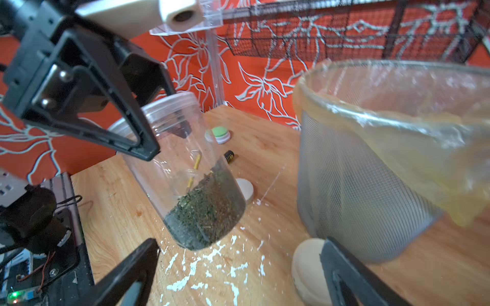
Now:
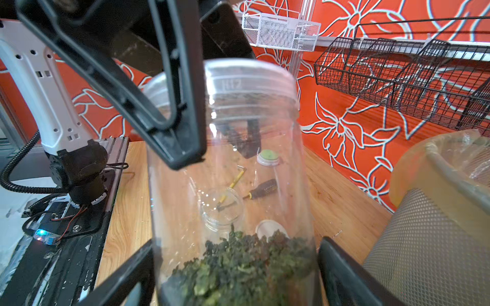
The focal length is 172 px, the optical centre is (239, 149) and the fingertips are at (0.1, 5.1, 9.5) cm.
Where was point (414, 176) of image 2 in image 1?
[299, 103]
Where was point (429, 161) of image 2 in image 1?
[300, 90]
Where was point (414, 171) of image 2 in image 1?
[298, 100]
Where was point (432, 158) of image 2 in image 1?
[301, 87]
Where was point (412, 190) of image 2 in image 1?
[303, 114]
